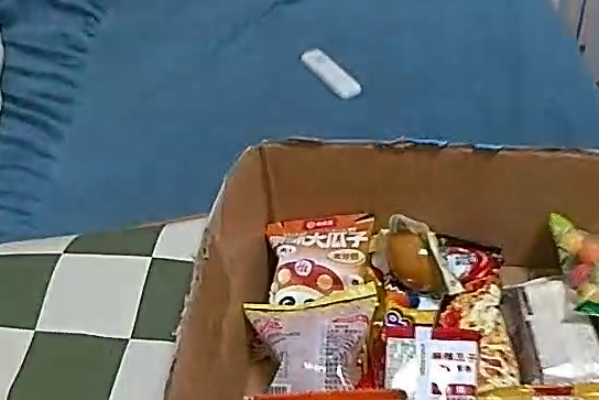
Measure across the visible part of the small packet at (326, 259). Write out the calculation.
Physical size ≈ 6.4 cm
Opposite edges: (273, 261), (368, 258)
Size in pixels = sqrt((368 - 273)^2 + (261 - 258)^2) = 95 px
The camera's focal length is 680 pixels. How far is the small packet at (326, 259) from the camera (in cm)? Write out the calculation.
Depth = focal length * physical size / size in pixels = 680 * 6.4 / 95 = 45.8 cm
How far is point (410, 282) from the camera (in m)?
0.432
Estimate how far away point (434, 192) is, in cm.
47.0
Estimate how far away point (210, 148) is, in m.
1.118
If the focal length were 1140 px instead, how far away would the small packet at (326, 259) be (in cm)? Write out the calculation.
Depth = focal length * physical size / size in pixels = 1140 * 6.4 / 95 = 76.8 cm
